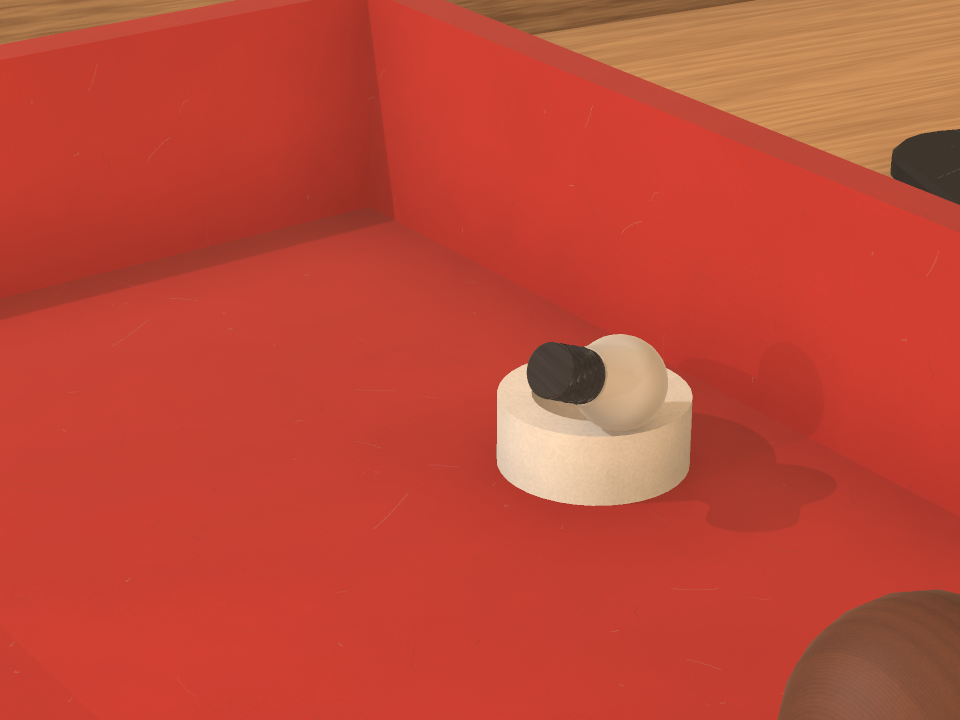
Find the depth of the bulb at [602, 379]. No need to be exact. About 579mm.
Depth of the point at [251, 410] from the viewer? No need to be exact. About 652mm.
Check whether the point at [228, 485] lies at a greater depth than the point at [41, 161]. Write 1 for yes and 0 for no. 0
How far does the camera sit from the point at [528, 24]? No need to be exact. About 971mm.
is the point at [945, 93] nearer to camera compared to the point at [737, 498]
Write 1 for yes and 0 for no. 0
From this vantage point, how far off is the point at [290, 180]? No need to be exact. About 768mm.
